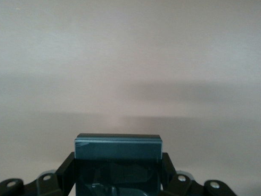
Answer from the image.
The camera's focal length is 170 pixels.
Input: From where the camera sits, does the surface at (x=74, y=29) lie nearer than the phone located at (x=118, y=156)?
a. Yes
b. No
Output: b
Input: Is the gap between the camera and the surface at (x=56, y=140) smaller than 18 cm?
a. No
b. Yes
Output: a
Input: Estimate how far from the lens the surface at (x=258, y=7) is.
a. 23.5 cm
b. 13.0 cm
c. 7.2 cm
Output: a
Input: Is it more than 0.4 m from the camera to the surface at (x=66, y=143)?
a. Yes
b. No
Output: b
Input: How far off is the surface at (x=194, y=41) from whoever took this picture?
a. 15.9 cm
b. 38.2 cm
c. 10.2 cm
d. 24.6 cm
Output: d
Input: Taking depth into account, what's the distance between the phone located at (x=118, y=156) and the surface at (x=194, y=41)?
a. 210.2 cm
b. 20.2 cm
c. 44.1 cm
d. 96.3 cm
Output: b
